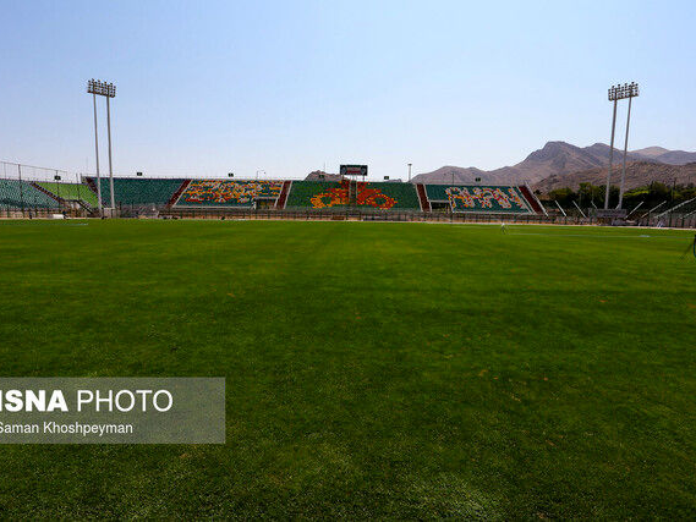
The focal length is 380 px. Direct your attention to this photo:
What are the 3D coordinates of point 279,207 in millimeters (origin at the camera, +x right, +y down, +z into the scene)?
(-12064, -9452, 65859)

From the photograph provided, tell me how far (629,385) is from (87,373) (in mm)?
5239

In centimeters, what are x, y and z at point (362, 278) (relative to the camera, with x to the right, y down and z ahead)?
(33, 40, 869)

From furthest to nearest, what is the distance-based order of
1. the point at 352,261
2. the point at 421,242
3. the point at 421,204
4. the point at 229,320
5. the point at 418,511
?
the point at 421,204 → the point at 421,242 → the point at 352,261 → the point at 229,320 → the point at 418,511

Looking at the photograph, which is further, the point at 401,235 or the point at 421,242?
the point at 401,235

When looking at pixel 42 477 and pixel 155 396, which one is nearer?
pixel 42 477

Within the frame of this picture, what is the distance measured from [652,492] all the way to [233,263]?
9827 millimetres

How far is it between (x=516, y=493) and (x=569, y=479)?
40cm

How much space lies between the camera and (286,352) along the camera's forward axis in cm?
421

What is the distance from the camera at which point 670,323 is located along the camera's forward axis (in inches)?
225

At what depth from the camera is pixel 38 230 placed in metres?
23.3

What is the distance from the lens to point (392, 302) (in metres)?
6.56

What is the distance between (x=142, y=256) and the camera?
11697mm

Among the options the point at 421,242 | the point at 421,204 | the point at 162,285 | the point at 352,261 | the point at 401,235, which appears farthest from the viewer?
the point at 421,204

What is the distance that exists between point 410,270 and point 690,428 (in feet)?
23.2

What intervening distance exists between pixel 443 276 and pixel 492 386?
5546mm

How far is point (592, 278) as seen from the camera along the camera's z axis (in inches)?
361

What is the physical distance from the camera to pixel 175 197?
67.8 meters

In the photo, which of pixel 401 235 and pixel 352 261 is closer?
pixel 352 261

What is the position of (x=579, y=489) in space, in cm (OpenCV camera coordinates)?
(140, 138, 229)

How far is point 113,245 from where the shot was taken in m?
14.8

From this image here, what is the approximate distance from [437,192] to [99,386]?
7269 cm

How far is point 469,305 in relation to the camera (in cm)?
650
